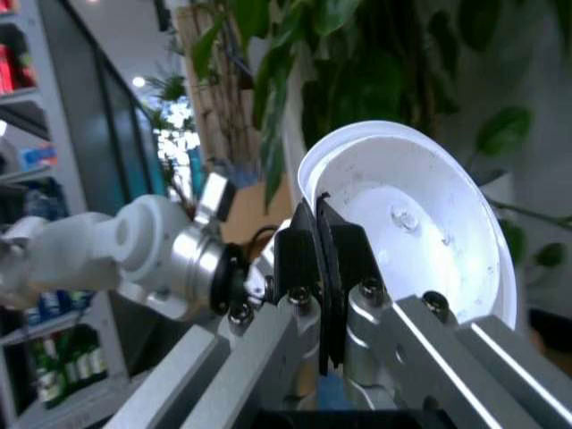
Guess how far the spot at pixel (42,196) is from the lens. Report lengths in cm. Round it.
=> 136
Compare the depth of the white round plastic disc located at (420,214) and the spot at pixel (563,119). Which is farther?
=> spot at pixel (563,119)
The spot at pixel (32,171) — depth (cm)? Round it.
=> 125
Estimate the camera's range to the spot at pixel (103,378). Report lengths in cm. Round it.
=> 132
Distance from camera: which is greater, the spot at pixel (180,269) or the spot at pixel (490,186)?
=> spot at pixel (490,186)
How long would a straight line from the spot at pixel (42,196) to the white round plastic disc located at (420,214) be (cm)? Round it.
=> 170
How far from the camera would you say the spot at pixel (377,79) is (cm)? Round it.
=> 49
